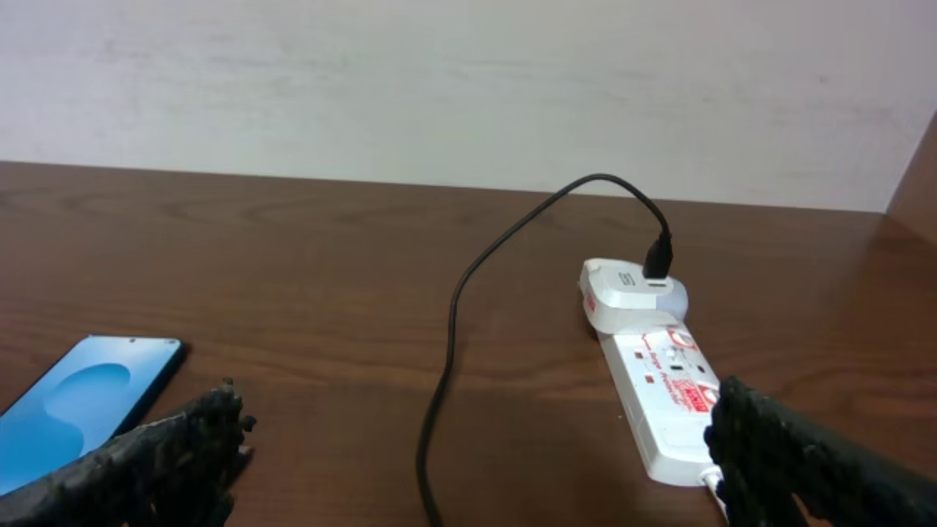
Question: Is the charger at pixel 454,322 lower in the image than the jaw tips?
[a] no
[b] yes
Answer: [a] no

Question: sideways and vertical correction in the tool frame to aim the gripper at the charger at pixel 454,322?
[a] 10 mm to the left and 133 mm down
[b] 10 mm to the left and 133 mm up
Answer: [a] 10 mm to the left and 133 mm down

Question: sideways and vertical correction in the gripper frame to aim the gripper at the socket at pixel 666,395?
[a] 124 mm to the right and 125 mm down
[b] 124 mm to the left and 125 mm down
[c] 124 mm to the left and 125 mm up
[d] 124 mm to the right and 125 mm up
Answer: [a] 124 mm to the right and 125 mm down

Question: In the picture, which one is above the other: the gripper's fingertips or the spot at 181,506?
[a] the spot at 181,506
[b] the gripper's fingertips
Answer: [b] the gripper's fingertips

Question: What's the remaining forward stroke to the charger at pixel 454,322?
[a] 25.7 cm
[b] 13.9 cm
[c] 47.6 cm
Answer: [a] 25.7 cm

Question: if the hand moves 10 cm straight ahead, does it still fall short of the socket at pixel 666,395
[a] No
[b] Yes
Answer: [b] Yes

